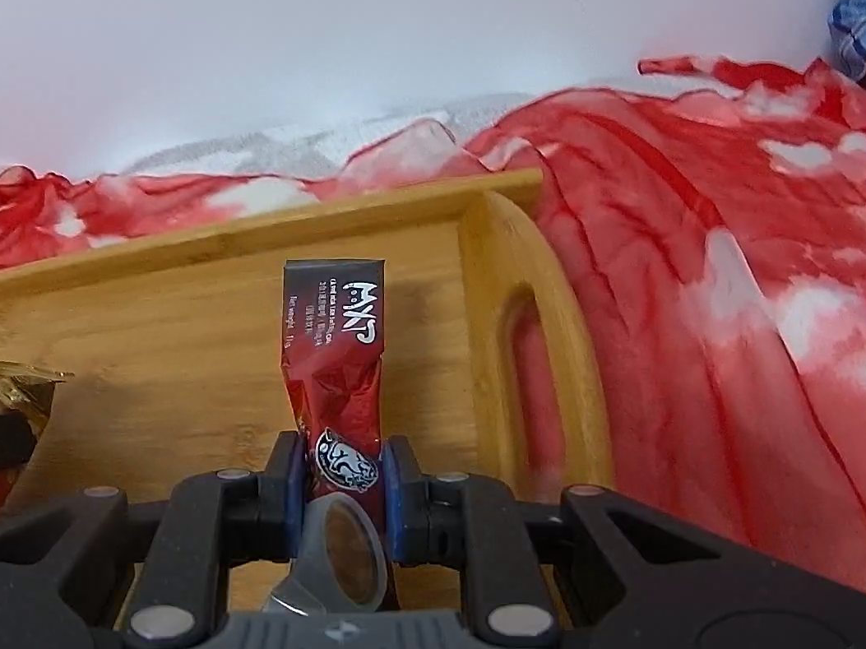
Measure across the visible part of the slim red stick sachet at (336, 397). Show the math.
Physical size ≈ 2.4 cm
Edges: (289, 397), (380, 397)
Apparent size = 380 − 289 = 91 px
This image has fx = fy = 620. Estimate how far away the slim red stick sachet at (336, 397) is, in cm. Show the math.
Depth = focal length × physical size / apparent size = 620 × 2.4 / 91 = 16.4 cm
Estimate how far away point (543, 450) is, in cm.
17.0
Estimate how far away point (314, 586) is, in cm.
11.7
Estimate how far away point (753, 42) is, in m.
0.41
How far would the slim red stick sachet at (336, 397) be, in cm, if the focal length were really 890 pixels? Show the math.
Depth = focal length × physical size / apparent size = 890 × 2.4 / 91 = 23.5 cm
